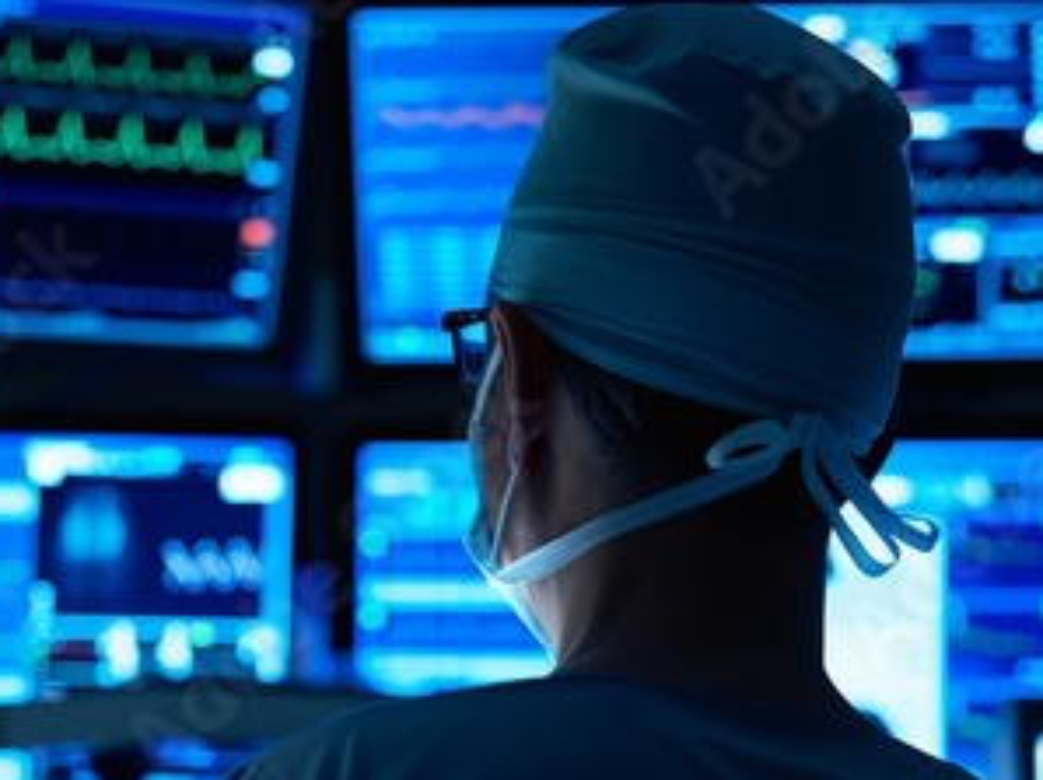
measured depth of the computer monitor located at (876, 627)	2.90 m
measured depth of the surgical mask	1.81 m
measured depth of the spot at (432, 89)	2.92 m
